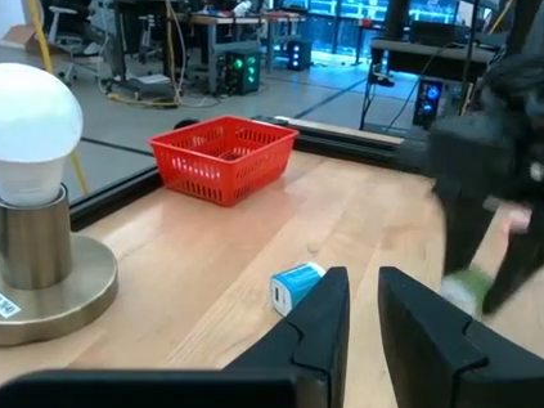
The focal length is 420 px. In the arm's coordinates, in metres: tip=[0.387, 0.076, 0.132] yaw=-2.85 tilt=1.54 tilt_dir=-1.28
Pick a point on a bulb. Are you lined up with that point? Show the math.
Bulb: pixel (18, 113)
Going straight down, the gripper lands: below the picture
Offset right in the picture ≈ -0.167 m
Offset up in the picture ≈ 0.116 m
Picture right, in the arm's axes = (cos(yaw), sin(yaw)) = (cos(-2.85), sin(-2.85)) = (-0.958, -0.287)
Picture up, in the arm's axes = (-sin(yaw), cos(yaw)) = (0.287, -0.958)
Move = offset right × picture right + offset up × picture up = -0.167 × (-0.958, -0.287) + 0.116 × (0.287, -0.958) = (0.193, -0.063) m
Goal = tip + move = (0.387, 0.076) + (0.193, -0.063) = (0.580, 0.013) m
Length of the move = √(0.193² + (-0.063)²) = 0.203 m
Lined up (within 0.02 m)? 0.203 ≥ 0.02, so no
